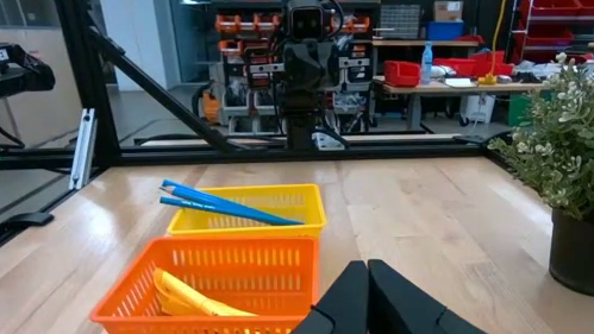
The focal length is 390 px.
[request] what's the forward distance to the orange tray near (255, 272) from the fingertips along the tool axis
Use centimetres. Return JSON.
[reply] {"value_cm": 21.7}
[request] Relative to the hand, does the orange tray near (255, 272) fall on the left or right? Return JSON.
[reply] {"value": "left"}
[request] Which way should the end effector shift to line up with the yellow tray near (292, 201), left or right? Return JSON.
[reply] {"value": "left"}
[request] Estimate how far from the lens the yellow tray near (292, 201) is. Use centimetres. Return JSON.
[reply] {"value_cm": 45.9}
